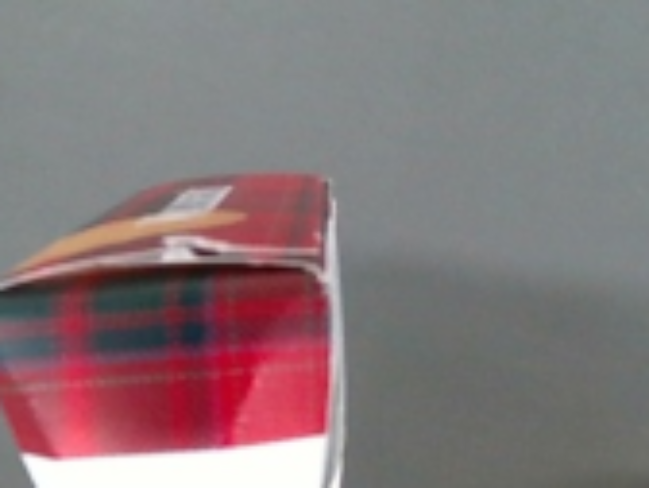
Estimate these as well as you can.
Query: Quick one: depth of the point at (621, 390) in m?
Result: That's 0.613 m.
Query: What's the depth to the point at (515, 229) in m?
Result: 0.582 m.
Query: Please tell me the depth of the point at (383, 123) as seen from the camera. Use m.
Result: 0.563 m from the camera.
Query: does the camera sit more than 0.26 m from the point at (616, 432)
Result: yes
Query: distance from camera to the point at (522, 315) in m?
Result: 0.596 m.
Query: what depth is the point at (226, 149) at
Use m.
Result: Estimated at 0.561 m.
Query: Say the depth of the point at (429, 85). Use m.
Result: Around 0.560 m.
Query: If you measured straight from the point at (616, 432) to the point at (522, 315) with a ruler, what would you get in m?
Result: Approximately 0.115 m.
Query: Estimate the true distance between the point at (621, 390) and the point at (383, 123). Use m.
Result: It comes to 0.249 m.
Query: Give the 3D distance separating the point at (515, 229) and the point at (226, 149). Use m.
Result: It comes to 0.192 m.
